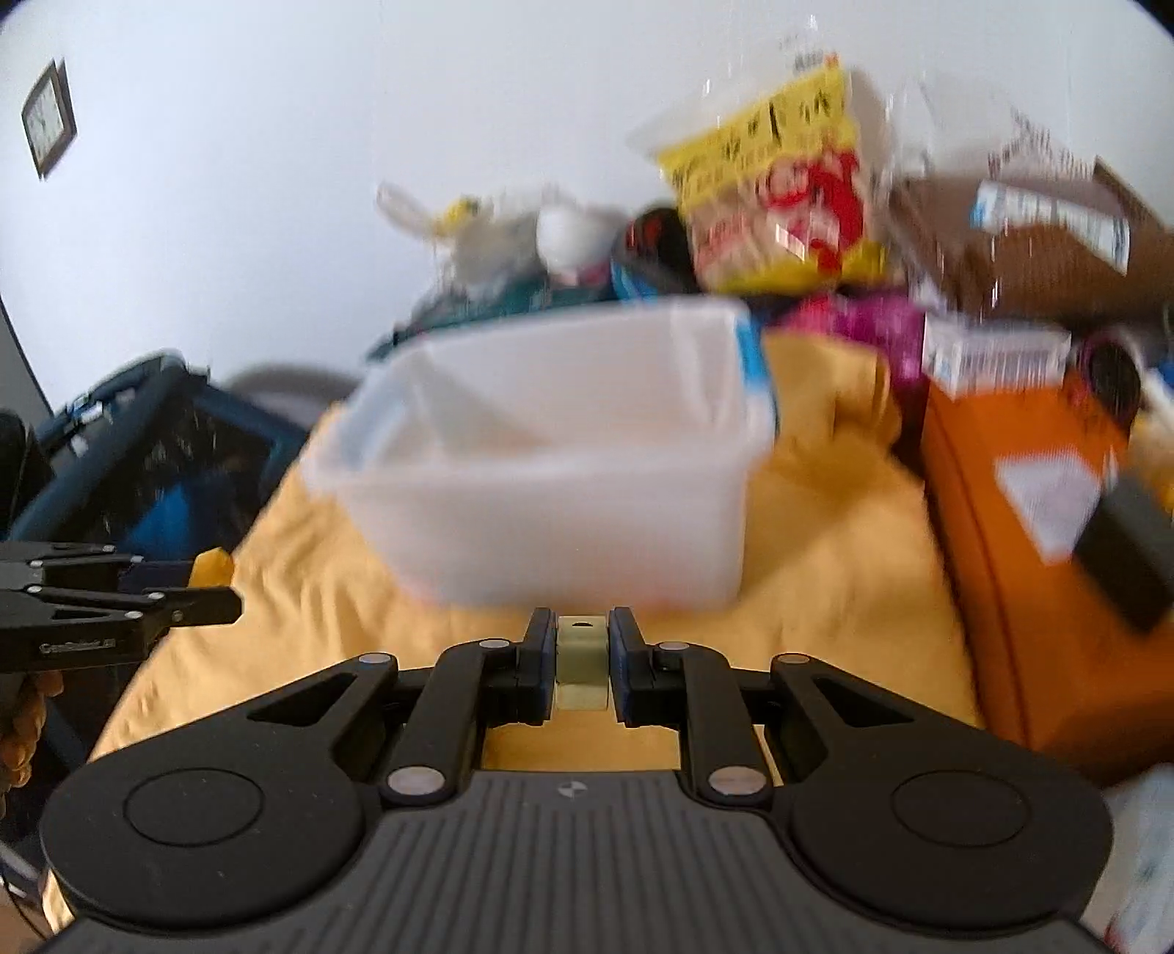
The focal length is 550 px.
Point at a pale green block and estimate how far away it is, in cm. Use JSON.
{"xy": [580, 660], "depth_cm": 12.0}
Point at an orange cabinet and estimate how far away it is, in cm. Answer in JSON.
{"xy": [1028, 587], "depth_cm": 20.4}
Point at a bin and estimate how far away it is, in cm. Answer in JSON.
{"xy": [529, 514], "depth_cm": 29.2}
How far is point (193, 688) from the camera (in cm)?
35.2
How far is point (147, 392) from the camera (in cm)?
58.6
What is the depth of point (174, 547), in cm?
59.7
